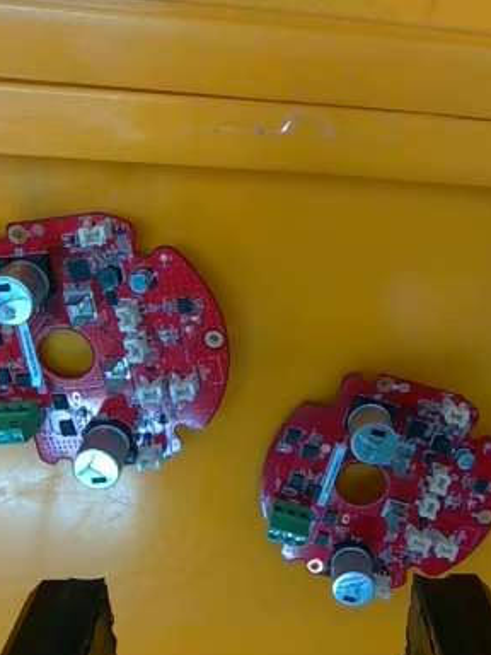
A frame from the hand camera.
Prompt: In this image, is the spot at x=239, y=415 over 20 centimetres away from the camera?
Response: Yes

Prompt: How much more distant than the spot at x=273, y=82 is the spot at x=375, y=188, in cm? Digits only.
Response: 7.8

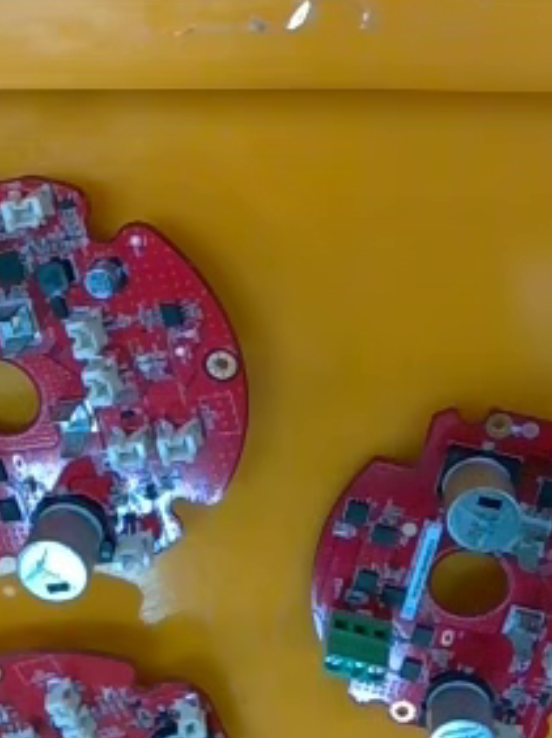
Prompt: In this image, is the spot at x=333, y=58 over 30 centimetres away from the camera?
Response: No

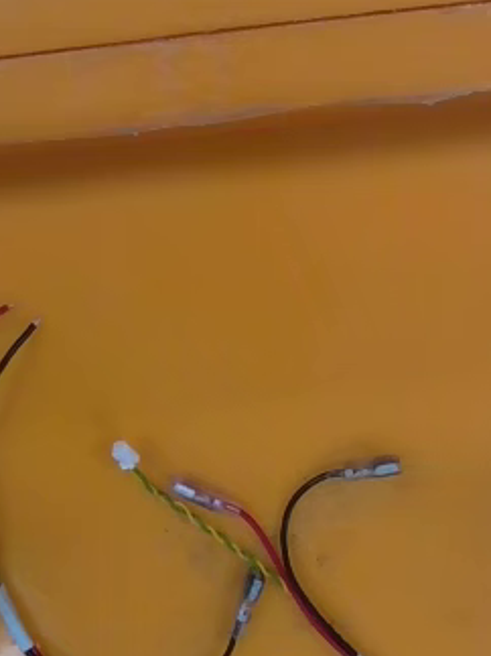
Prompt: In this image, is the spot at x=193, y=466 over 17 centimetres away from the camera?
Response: Yes

